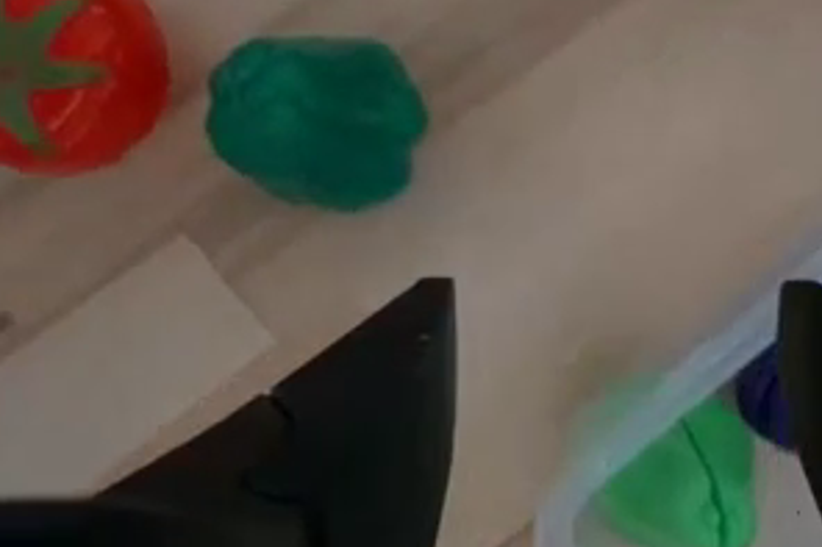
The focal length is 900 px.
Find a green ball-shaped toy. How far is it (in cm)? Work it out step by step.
Pixel: (320, 112)
Opposite edges: (206, 124), (426, 124)
Size in the image = 426 - 206 = 220 px
Real size ≈ 5.2 cm
Distance = focal length * real size / size in the image = 900 * 5.2 / 220 = 21.3 cm
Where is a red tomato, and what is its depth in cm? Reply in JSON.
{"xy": [43, 56], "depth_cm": 19.8}
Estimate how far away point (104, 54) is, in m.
0.203
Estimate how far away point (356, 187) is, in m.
0.220
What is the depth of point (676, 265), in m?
0.278
